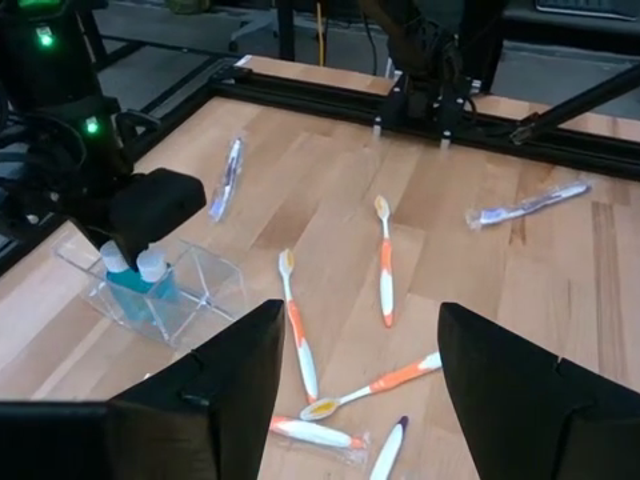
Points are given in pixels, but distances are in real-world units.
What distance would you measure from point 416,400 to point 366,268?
0.159 meters

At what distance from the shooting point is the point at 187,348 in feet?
1.376

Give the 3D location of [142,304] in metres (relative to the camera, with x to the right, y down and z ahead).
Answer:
(-0.166, 0.060, 0.400)

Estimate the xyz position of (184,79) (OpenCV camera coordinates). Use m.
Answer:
(-0.869, -1.032, 2.772)

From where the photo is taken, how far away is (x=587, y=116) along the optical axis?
713 mm

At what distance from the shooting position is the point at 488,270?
489mm

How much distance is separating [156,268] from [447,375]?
319mm

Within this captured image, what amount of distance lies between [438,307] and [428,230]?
0.117 metres

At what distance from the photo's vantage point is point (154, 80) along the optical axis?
276.0 cm

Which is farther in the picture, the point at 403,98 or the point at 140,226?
the point at 403,98

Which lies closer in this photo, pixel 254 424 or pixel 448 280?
pixel 254 424

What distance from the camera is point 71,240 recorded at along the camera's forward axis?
523mm

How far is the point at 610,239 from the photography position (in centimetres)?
52.3

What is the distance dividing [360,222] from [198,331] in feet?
0.777

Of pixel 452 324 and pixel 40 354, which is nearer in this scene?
pixel 452 324

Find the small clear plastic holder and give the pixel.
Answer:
(162, 288)

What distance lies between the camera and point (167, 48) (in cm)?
297.6

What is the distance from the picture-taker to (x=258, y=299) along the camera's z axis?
461 millimetres
